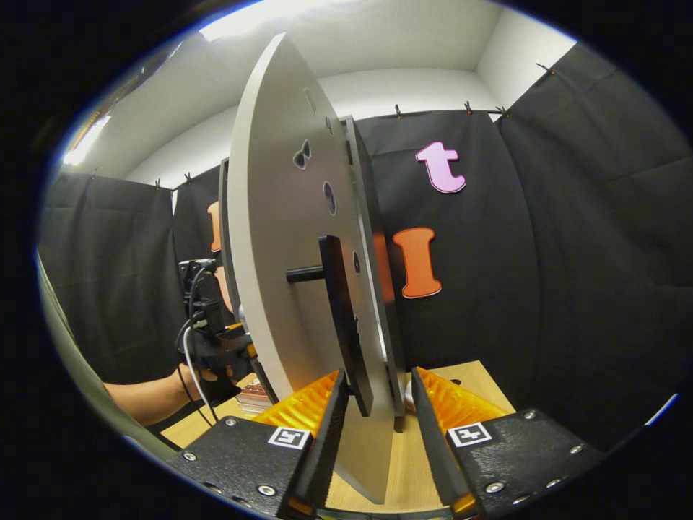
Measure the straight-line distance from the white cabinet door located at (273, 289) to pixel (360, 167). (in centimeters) 41.8 cm.
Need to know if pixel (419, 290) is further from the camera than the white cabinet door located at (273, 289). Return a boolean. True
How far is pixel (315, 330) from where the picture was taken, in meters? 0.163 m.
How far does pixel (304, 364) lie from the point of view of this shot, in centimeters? 13.5 cm.
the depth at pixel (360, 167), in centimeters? 45.7 cm.
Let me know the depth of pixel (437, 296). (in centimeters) 85.0 cm.
